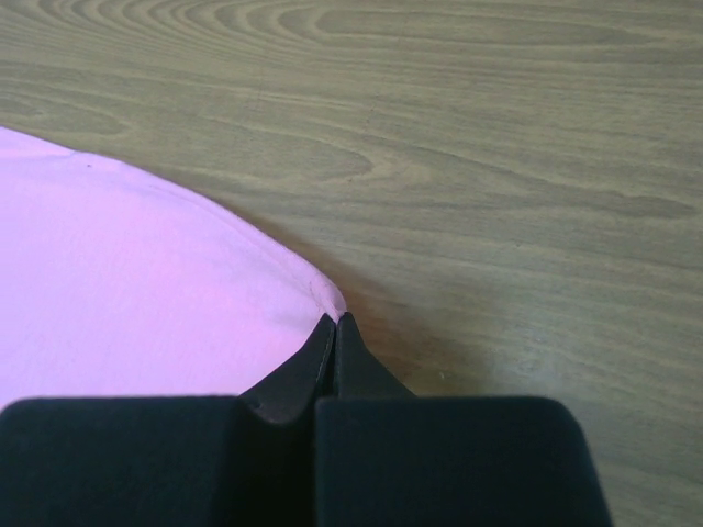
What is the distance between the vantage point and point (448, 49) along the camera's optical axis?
0.212m

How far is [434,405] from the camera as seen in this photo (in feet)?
0.112

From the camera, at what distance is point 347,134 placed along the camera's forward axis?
8.53 inches

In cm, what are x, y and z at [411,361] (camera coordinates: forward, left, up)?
(19.0, -2.5, -4.2)

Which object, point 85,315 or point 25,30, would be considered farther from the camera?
point 25,30

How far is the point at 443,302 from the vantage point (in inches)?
7.53

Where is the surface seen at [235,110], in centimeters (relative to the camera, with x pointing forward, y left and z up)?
(23.5, 6.4, 8.5)

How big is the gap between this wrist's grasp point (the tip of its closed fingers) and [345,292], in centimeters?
5.4

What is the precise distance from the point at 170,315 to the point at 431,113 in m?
0.169

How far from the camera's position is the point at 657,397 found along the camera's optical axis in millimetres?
166

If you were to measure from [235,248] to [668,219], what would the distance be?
196 mm

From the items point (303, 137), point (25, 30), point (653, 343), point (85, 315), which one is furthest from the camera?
point (25, 30)

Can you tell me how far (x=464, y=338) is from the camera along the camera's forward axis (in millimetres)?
186

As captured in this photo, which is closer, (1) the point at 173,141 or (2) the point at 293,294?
(2) the point at 293,294

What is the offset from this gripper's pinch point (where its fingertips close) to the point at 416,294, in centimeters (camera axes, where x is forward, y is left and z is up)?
(4.5, -3.3, 0.7)

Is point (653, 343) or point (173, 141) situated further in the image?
point (173, 141)

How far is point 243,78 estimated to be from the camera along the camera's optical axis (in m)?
0.238

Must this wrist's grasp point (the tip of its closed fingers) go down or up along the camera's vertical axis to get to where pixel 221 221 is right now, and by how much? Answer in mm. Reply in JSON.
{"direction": "up", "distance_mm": 43}

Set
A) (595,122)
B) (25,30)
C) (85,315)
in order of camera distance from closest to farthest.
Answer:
(595,122) < (85,315) < (25,30)

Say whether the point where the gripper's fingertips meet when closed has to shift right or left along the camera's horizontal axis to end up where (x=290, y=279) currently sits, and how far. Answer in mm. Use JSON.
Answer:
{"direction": "left", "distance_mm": 25}

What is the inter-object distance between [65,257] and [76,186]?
0.140 feet

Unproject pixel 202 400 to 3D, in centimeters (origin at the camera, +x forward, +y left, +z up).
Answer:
(3.5, 1.2, -1.1)

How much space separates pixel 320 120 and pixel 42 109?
18.7 centimetres

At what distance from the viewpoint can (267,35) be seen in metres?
0.240

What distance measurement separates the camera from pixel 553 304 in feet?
0.592

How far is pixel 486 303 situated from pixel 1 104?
325 mm

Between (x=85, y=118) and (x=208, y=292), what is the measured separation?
0.458 ft
